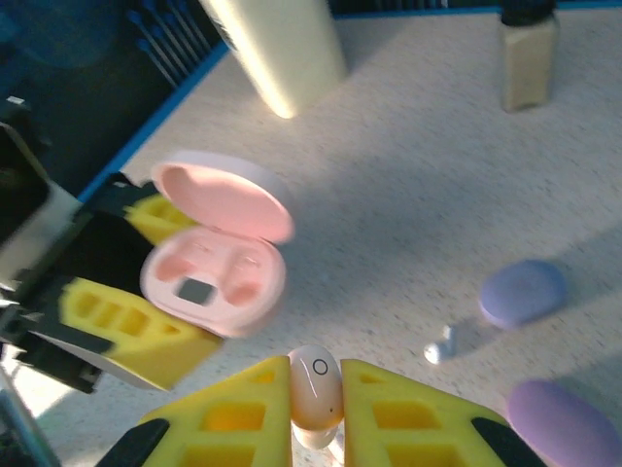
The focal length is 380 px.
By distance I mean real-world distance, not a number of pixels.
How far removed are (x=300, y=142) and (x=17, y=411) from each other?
0.46 m

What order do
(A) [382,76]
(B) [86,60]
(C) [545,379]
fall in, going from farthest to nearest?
(B) [86,60], (A) [382,76], (C) [545,379]

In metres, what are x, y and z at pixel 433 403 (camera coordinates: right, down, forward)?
(0.022, 0.030, 0.068)

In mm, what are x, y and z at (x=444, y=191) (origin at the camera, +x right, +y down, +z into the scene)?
(130, -45, 373)

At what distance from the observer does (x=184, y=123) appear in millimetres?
644

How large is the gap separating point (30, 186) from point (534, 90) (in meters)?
0.41

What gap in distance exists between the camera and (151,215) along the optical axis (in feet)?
0.58

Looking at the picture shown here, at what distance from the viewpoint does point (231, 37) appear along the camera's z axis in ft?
1.51

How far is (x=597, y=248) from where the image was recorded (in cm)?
29.1

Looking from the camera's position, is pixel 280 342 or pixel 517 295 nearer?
pixel 517 295

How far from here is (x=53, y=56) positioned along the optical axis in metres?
0.58

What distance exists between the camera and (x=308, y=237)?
40.5 centimetres

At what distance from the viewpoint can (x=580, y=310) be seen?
27.3cm

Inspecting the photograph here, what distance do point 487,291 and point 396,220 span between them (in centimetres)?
12.1

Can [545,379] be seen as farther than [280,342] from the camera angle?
No

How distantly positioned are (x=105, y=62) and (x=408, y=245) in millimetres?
603

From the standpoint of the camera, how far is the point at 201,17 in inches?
29.22
